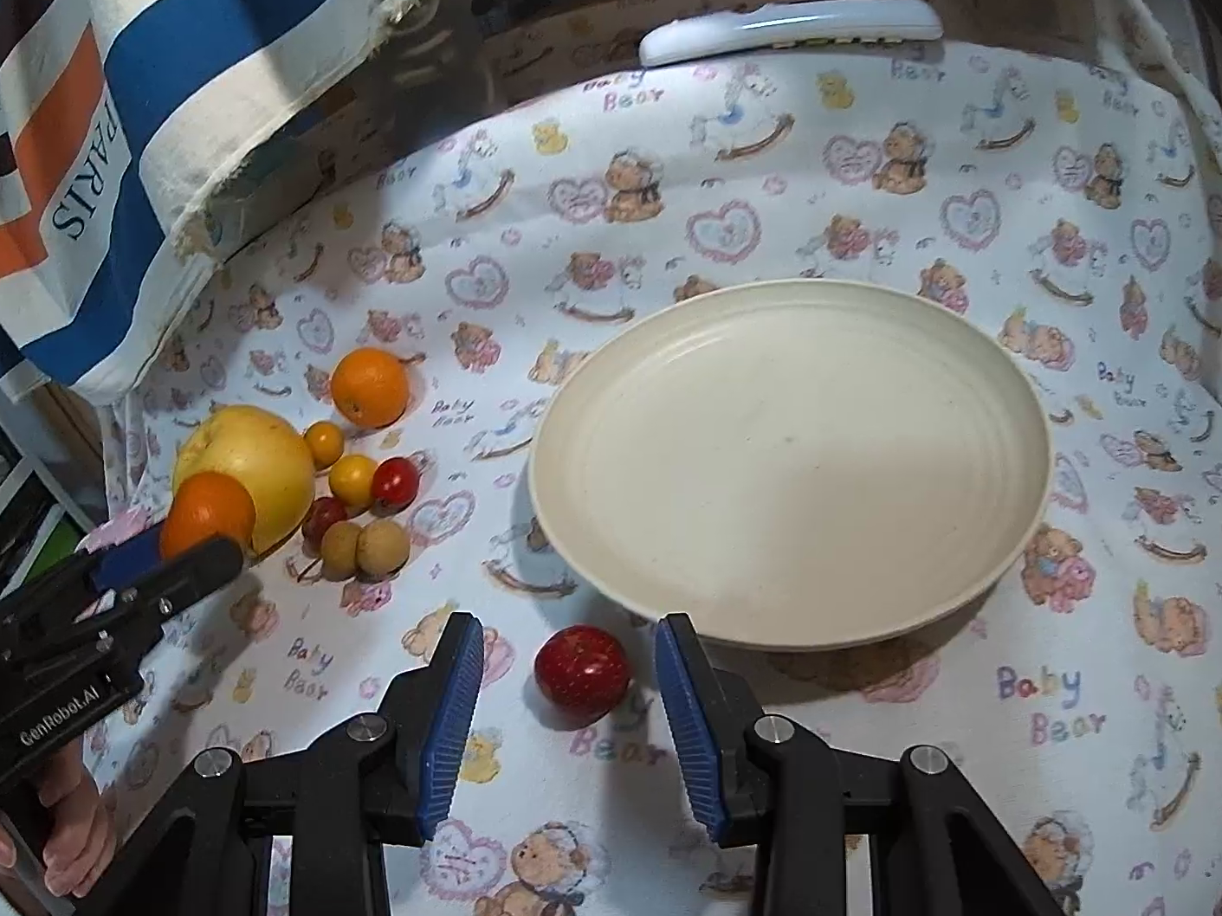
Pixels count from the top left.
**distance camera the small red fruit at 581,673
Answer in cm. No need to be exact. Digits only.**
14

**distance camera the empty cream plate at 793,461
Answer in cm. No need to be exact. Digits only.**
18

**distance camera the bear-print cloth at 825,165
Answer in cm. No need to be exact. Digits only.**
19

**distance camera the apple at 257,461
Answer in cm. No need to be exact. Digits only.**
24

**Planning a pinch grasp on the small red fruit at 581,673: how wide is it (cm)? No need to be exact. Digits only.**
3

